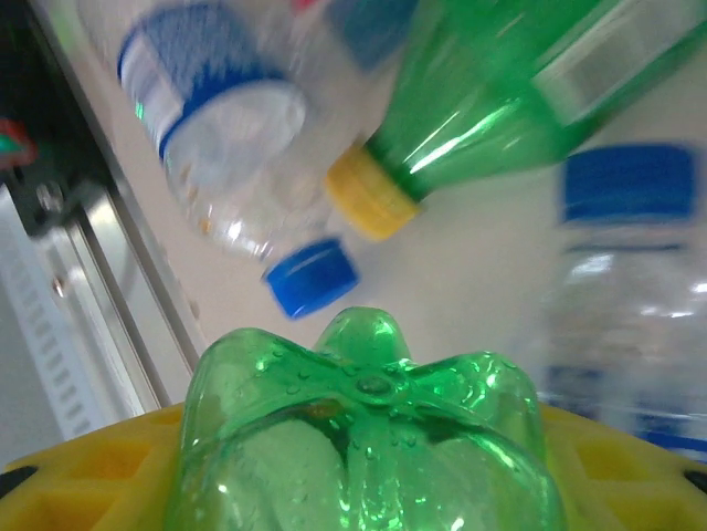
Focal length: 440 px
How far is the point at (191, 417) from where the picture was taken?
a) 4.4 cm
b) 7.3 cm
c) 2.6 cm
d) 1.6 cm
b) 7.3 cm
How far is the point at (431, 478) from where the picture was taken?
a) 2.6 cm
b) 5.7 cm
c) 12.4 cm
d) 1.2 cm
b) 5.7 cm
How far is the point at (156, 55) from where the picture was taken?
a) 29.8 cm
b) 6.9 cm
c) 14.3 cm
c) 14.3 cm
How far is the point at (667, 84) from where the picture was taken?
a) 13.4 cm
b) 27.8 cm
a) 13.4 cm
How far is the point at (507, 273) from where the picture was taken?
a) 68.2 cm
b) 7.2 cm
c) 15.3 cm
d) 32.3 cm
c) 15.3 cm
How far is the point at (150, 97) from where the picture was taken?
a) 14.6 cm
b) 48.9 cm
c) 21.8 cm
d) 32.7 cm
a) 14.6 cm
